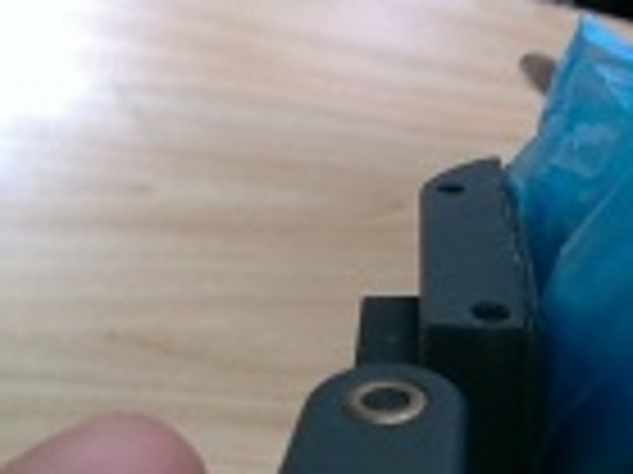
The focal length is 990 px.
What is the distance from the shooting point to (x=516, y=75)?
494mm

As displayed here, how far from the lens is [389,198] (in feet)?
1.227

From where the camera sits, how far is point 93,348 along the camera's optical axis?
27.1cm

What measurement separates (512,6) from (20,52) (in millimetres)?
307

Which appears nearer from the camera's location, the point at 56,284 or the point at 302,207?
the point at 56,284

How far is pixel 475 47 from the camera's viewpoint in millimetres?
496

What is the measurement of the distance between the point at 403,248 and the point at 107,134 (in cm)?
10.8

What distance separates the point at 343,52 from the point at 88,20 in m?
0.115

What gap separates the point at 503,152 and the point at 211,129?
0.465 feet

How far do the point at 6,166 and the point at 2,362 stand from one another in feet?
0.237

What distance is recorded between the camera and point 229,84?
382mm

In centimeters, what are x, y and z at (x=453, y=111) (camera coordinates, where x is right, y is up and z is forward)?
(6.3, 5.7, 44.2)

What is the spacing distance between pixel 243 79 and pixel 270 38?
0.039 metres

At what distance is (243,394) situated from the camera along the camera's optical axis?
0.921 ft

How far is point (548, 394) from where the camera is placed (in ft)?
0.265

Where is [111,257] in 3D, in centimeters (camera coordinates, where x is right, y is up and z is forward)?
(-5.8, -0.6, 29.7)

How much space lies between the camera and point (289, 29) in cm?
42.9

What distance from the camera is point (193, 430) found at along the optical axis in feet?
0.874

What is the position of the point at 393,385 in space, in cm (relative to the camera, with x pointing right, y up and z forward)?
(0.6, -1.0, 7.0)
